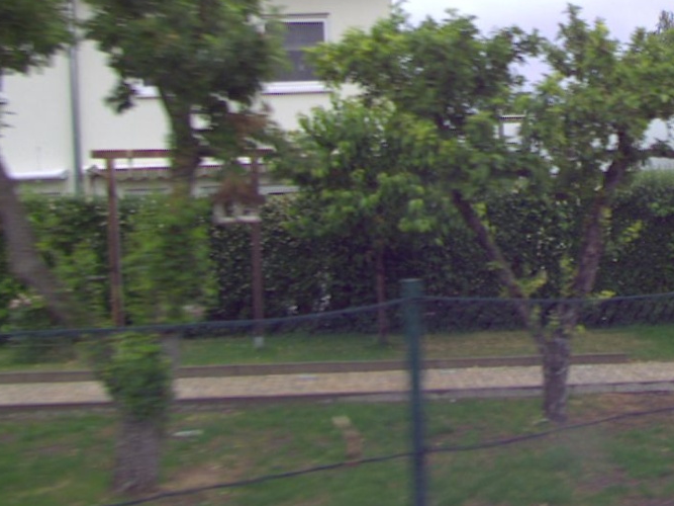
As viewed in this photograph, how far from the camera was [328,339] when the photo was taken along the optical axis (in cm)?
1257

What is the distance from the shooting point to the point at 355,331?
13.3 meters

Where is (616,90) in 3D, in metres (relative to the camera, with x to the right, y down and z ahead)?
(1.98, -1.10, 6.85)

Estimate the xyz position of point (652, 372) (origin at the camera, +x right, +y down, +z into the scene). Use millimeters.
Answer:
(2943, 1086, 9095)

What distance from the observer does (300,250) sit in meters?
13.4

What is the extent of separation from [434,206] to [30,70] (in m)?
5.59

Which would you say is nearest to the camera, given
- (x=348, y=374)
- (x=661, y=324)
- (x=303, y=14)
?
(x=348, y=374)

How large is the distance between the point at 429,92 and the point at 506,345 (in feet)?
16.5

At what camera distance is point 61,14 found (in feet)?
19.3

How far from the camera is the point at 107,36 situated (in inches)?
222

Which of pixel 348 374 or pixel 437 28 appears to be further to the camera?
pixel 348 374

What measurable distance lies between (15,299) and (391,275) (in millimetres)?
4498

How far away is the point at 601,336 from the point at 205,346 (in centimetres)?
475

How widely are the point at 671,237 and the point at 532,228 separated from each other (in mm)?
1945

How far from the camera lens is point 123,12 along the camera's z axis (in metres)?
5.75

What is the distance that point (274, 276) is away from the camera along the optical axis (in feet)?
44.4

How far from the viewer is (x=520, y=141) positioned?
6.74 meters

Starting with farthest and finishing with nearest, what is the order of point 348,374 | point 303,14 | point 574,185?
point 303,14 → point 348,374 → point 574,185

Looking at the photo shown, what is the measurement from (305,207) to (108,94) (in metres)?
6.53

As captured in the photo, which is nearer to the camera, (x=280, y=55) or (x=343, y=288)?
(x=280, y=55)

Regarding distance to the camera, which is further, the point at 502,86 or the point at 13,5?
the point at 502,86

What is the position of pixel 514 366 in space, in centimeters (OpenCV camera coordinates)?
(177, 108, 981)

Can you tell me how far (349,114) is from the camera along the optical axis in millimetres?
10942
